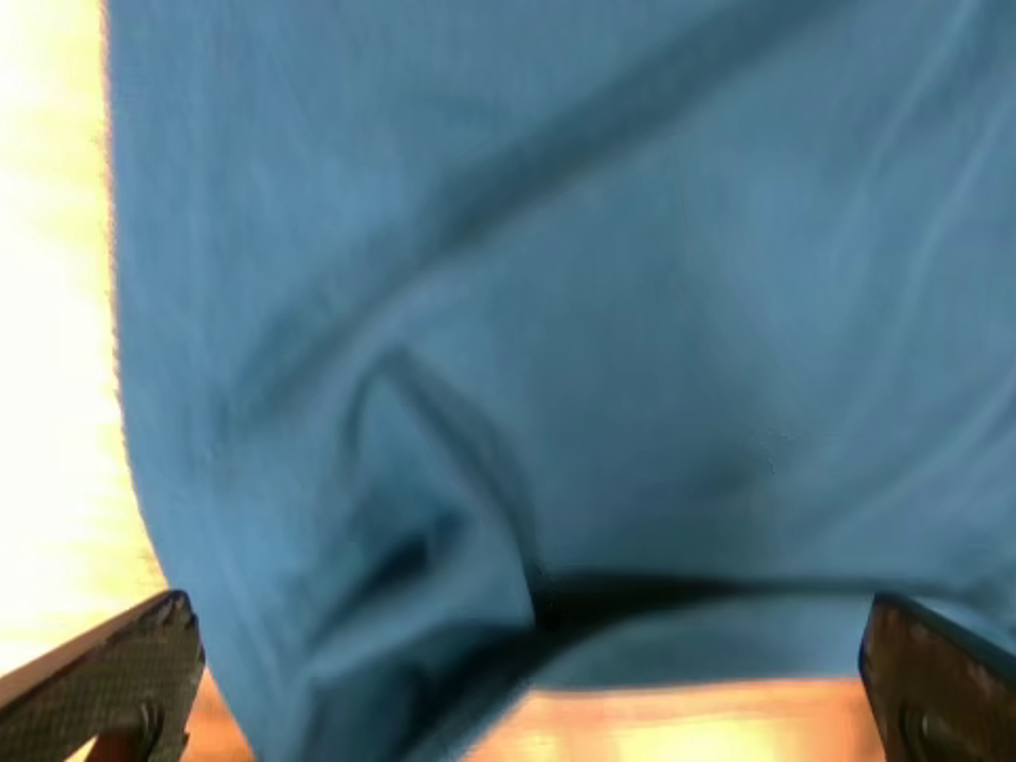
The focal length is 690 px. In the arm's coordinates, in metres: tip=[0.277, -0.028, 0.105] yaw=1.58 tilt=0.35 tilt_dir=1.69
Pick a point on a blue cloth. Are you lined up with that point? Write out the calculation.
Blue cloth: at (665, 307)
Where the gripper would land: (392, 338)
Offset right in the picture ≈ 0.089 m
Offset up in the picture ≈ 0.000 m
Picture right, in the arm's axes = (cos(yaw), sin(yaw)) = (cos(1.58), sin(1.58)) = (-0.009, 1.000)
Picture up, in the arm's axes = (-sin(yaw), cos(yaw)) = (-1.000, -0.009)
Move = offset right × picture right + offset up × picture up = 0.089 × (-0.009, 1.000) + 0.000 × (-1.000, -0.009) = (-0.001, 0.089) m
Goal = tip + move = (0.277, -0.028) + (-0.001, 0.089) = (0.276, 0.061) m
Length of the move = √((-0.001)² + 0.089²) = 0.089 m
Lined up (within 0.02 m)? 0.089 ≥ 0.02, so no
